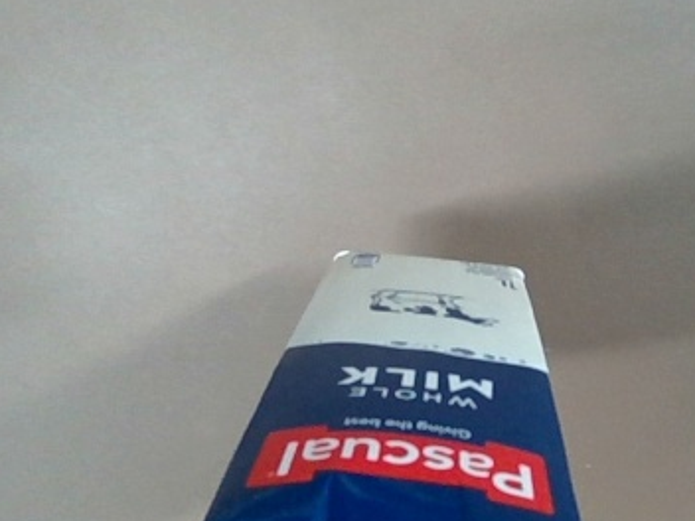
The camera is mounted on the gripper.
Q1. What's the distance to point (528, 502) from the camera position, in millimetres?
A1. That's 134 millimetres.

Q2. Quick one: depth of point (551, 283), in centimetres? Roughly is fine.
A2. 39 centimetres or so.

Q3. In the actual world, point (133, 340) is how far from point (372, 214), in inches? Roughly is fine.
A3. Straight line: 6 inches.

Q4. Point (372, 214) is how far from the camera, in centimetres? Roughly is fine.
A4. Around 39 centimetres.

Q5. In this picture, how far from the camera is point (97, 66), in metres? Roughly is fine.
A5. Roughly 0.39 metres.

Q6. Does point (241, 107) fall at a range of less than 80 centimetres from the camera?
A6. yes

